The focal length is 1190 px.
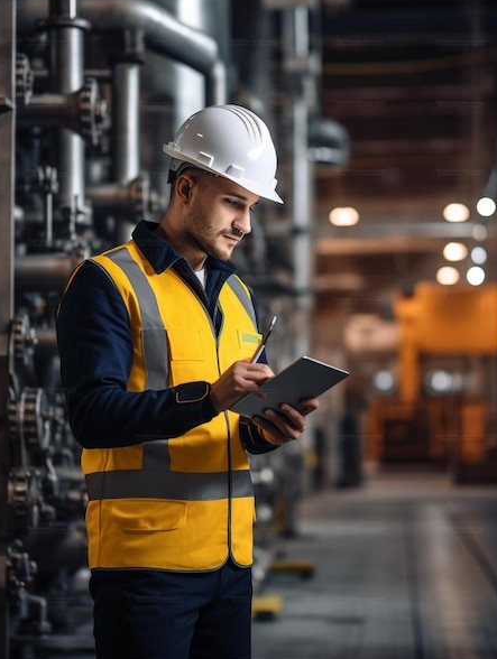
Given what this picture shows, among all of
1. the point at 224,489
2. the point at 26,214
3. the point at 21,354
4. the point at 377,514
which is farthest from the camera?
the point at 377,514

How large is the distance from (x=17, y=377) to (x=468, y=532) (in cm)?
663

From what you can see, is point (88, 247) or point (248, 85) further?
point (248, 85)

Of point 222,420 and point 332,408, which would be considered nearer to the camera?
point 222,420

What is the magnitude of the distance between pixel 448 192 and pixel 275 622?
53.0 ft

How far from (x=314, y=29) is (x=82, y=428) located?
1088 centimetres

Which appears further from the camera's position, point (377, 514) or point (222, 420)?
point (377, 514)

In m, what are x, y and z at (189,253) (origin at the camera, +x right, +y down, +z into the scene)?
(-0.11, -0.14, 2.17)

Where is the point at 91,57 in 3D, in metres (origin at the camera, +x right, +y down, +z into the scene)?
(-0.61, -1.06, 4.61)

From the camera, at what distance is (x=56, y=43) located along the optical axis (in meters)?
3.82

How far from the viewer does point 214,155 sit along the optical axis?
7.25 ft

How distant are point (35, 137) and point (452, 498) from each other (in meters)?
10.0

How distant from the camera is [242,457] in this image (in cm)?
215

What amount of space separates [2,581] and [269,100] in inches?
205

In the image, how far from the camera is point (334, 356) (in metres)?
21.5

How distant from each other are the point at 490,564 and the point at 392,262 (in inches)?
743

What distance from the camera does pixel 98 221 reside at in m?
4.78

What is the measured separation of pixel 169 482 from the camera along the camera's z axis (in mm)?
2043

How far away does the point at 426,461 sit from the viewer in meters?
19.8

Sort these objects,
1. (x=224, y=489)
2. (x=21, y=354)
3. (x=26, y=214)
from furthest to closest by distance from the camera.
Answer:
(x=26, y=214), (x=21, y=354), (x=224, y=489)

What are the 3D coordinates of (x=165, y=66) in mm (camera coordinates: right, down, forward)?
(-317, -1006, 4546)

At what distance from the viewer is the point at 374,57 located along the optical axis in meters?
14.9

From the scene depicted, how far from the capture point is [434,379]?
20.1 meters
